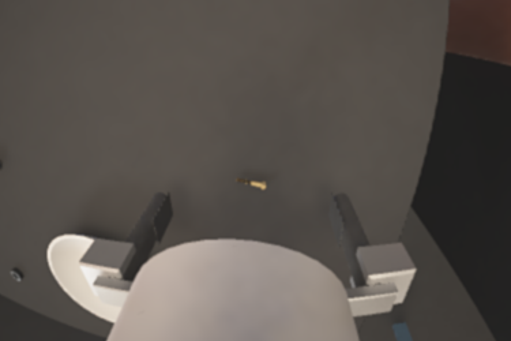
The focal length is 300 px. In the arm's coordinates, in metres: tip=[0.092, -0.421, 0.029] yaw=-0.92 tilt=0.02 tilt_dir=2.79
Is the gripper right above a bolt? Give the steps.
Bolt: at (252, 183)
Going straight down, the gripper lands at: (253, 173)
Error right in the image ~ 0.000 m
Error up in the image ~ -0.005 m
Image right, in the arm's axes = (cos(yaw), sin(yaw)) = (cos(-0.92), sin(-0.92)) = (0.606, -0.796)
Image up, in the arm's axes = (-sin(yaw), cos(yaw)) = (0.796, 0.606)
Move = error right * image right + error up * image up = 0.000 * (0.606, -0.796) + (-0.005) * (0.796, 0.606) = (-0.004, -0.003) m
Target = tip + move = (0.092, -0.421) + (-0.004, -0.003) = (0.088, -0.424) m
Distance to move = sqrt((-0.004)**2 + (-0.003)**2) = 0.005 m
Lined up (within 0.02 m)? 0.005 < 0.02, so yes
